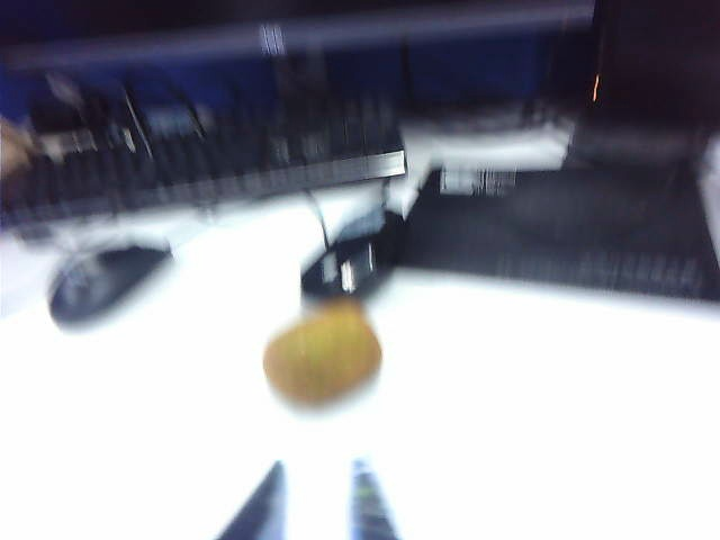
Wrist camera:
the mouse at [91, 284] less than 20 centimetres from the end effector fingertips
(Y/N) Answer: N
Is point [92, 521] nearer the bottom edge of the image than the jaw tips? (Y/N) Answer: Y
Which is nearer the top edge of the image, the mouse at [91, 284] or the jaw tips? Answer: the mouse at [91, 284]
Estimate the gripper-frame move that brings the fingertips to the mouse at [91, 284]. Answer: left by 20.6 centimetres, down by 13.4 centimetres, forward by 26.2 centimetres
